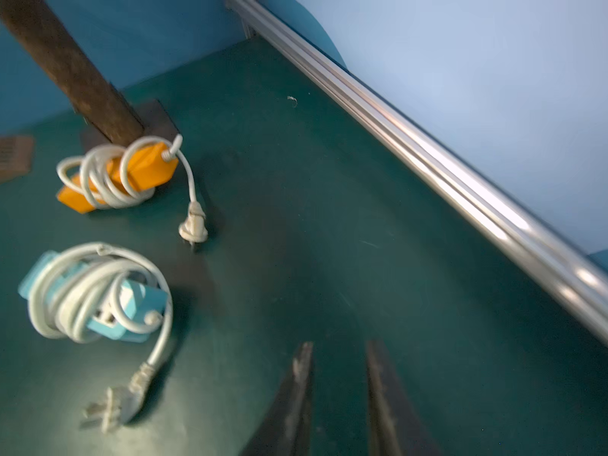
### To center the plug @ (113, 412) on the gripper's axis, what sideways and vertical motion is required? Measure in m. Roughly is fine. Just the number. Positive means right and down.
(-0.21, 0.18)

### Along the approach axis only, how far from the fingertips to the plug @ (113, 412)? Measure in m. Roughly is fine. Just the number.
0.07

